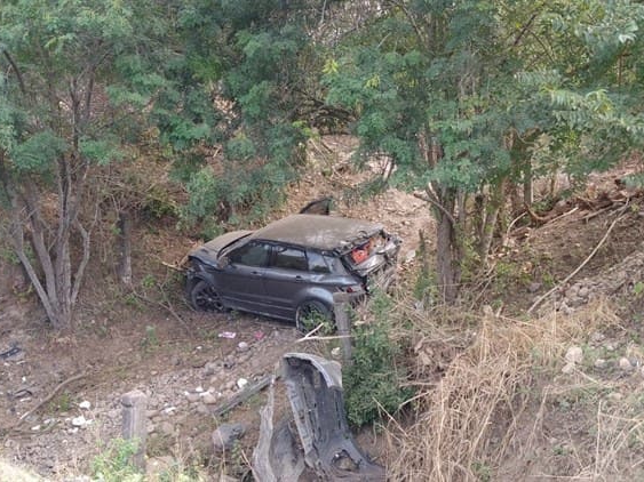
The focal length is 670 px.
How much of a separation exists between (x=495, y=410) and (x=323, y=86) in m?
4.84

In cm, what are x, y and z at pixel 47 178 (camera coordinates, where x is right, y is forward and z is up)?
(-420, 1028, 95)

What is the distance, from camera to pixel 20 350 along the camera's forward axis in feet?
34.3

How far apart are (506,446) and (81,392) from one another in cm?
606

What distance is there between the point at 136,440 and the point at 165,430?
2602mm

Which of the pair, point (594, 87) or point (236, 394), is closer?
point (594, 87)

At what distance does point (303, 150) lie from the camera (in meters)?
9.59

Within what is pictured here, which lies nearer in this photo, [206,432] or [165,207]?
[206,432]

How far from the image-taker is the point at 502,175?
916cm

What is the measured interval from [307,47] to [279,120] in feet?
3.42

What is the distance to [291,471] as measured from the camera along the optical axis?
726cm

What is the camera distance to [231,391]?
9.25 metres

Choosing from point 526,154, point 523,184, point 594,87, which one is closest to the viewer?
point 594,87

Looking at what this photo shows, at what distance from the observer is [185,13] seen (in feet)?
28.1

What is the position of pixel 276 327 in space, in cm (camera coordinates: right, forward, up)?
(-73, 1074, -138)

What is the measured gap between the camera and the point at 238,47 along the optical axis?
9.01 meters

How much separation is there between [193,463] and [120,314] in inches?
197

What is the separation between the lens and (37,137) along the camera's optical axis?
8777mm

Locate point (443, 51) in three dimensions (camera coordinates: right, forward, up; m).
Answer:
(1.54, 8.51, 2.40)

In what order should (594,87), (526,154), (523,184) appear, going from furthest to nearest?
(523,184) > (526,154) > (594,87)

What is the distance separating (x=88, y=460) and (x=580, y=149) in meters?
6.75

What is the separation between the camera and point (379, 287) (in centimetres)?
853
